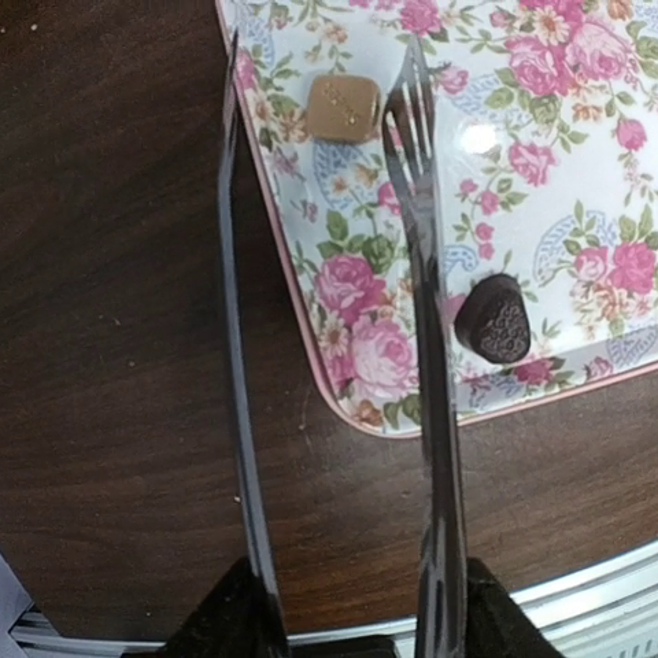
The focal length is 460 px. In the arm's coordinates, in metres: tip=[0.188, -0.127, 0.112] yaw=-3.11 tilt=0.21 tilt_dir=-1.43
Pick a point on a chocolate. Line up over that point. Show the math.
Chocolate: pixel (492, 328)
Where the gripper would land: (363, 429)
Gap right in the image ≈ 0.047 m
Gap up in the image ≈ 0.042 m
Image right, in the arm's axes = (cos(yaw), sin(yaw)) = (cos(-3.11), sin(-3.11)) = (-1.000, -0.032)
Image up, in the arm's axes = (-sin(yaw), cos(yaw)) = (0.032, -1.000)
Move = gap right * image right + gap up * image up = 0.047 * (-1.000, -0.032) + 0.042 * (0.032, -1.000) = (-0.046, -0.044) m
Target = tip + move = (0.188, -0.127) + (-0.046, -0.044) = (0.142, -0.171) m
Distance to move = sqrt((-0.046)^2 + (-0.044)^2) = 0.064 m
Lined up to begin with (within 0.02 m)? 0.064 >= 0.02, so no
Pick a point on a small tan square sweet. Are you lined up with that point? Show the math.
Small tan square sweet: pixel (343, 102)
Where the gripper would land: (363, 429)
Gap right in the image ≈ -0.007 m
Gap up in the image ≈ 0.124 m
Image right, in the arm's axes = (cos(yaw), sin(yaw)) = (cos(-3.11), sin(-3.11)) = (-1.000, -0.032)
Image up, in the arm's axes = (-sin(yaw), cos(yaw)) = (0.032, -1.000)
Move = gap right * image right + gap up * image up = -0.007 * (-1.000, -0.032) + 0.124 * (0.032, -1.000) = (0.011, -0.124) m
Target = tip + move = (0.188, -0.127) + (0.011, -0.124) = (0.199, -0.251) m
Distance to move = sqrt(0.011^2 + (-0.124)^2) = 0.124 m
Lined up (within 0.02 m)? 0.124 >= 0.02, so no
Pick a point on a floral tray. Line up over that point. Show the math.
Floral tray: pixel (598, 167)
Where the gripper would land: (363, 429)
Gap right in the image ≈ 0.096 m
Gap up in the image ≈ 0.106 m
Image right, in the arm's axes = (cos(yaw), sin(yaw)) = (cos(-3.11), sin(-3.11)) = (-1.000, -0.032)
Image up, in the arm's axes = (-sin(yaw), cos(yaw)) = (0.032, -1.000)
Move = gap right * image right + gap up * image up = 0.096 * (-1.000, -0.032) + 0.106 * (0.032, -1.000) = (-0.093, -0.109) m
Target = tip + move = (0.188, -0.127) + (-0.093, -0.109) = (0.095, -0.236) m
Distance to move = sqrt((-0.093)^2 + (-0.109)^2) = 0.143 m
Lined up to begin with (within 0.02 m)? 0.143 >= 0.02, so no
